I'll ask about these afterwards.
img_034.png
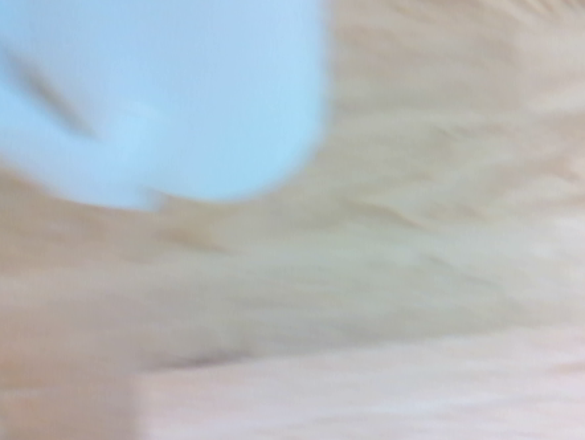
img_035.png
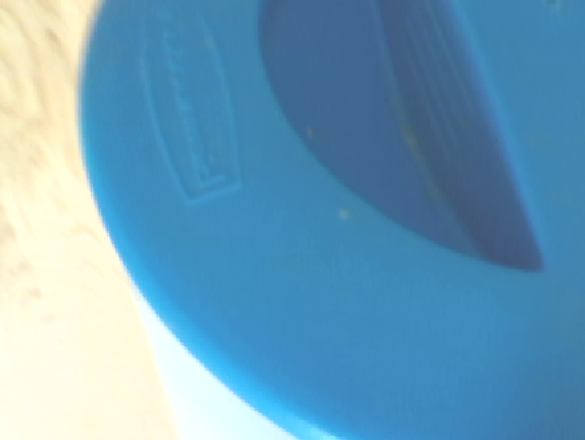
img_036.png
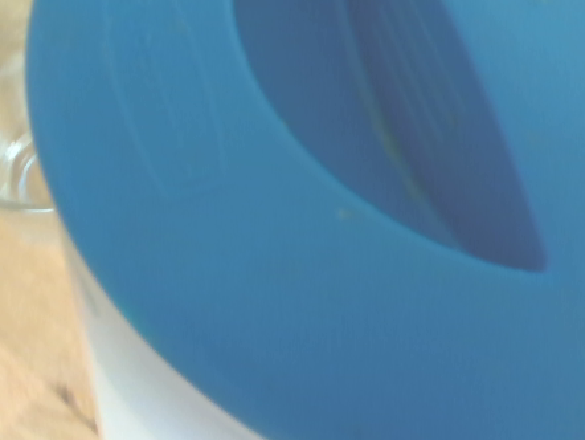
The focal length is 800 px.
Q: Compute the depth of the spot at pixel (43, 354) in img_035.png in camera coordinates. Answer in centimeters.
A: 38.3 cm
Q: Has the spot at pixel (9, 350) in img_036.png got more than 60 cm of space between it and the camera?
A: no
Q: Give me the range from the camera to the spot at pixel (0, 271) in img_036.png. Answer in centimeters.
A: 38.8 cm
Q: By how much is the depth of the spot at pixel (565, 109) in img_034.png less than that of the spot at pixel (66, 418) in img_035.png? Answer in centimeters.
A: 6.5 cm
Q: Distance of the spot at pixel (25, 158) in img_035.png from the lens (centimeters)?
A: 35.1 cm
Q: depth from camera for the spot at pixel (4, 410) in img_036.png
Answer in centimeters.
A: 37.5 cm
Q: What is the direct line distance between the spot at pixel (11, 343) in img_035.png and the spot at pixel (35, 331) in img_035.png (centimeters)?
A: 1.2 cm
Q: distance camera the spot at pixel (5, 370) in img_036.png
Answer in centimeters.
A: 38.0 cm
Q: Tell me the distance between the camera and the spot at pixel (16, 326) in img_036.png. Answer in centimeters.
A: 38.4 cm
